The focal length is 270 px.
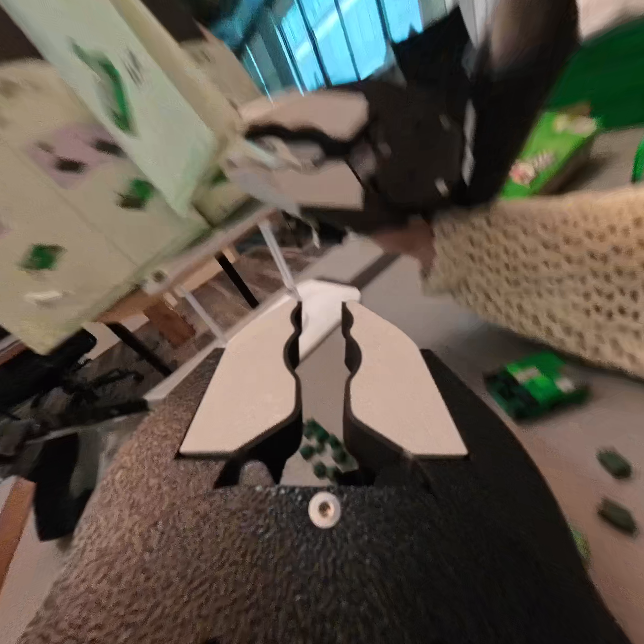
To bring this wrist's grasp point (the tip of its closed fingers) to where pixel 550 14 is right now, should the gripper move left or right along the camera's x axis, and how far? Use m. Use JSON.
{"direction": "right", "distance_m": 0.072}

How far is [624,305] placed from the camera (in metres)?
0.166

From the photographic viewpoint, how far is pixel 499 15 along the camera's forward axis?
92 mm

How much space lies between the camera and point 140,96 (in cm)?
15.4

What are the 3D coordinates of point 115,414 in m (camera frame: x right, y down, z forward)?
(-0.235, 0.105, 0.307)

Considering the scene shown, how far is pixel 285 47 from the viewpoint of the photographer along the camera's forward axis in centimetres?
462.4

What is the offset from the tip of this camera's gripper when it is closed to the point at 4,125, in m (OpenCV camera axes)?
(-0.248, -0.144, 0.067)

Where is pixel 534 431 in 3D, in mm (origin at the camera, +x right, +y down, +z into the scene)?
(141, 73, 179)

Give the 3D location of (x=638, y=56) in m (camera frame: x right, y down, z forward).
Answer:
(0.429, -0.361, 0.367)

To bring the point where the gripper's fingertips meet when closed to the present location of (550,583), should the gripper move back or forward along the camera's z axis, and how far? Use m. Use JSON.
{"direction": "back", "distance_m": 0.103}

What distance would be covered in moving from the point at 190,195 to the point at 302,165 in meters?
0.091

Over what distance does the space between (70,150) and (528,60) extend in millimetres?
320

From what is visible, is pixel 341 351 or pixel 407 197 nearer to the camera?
pixel 407 197

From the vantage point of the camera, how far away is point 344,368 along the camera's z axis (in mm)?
300

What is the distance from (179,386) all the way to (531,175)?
0.443 m

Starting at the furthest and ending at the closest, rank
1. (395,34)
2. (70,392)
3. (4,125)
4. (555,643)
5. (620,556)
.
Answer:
(395,34)
(70,392)
(4,125)
(620,556)
(555,643)

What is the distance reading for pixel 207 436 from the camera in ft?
0.217

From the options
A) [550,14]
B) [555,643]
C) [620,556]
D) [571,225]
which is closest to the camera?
[555,643]

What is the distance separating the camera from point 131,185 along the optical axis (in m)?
0.248

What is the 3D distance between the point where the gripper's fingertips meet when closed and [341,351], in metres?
0.186

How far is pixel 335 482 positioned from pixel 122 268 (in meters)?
0.260

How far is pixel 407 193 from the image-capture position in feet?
0.561

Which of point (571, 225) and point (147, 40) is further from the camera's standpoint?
point (571, 225)

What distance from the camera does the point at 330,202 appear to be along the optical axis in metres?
0.174

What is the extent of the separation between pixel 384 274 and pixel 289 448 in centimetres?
37.1

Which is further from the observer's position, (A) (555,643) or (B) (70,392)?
(B) (70,392)

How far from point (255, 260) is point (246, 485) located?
345.8 cm
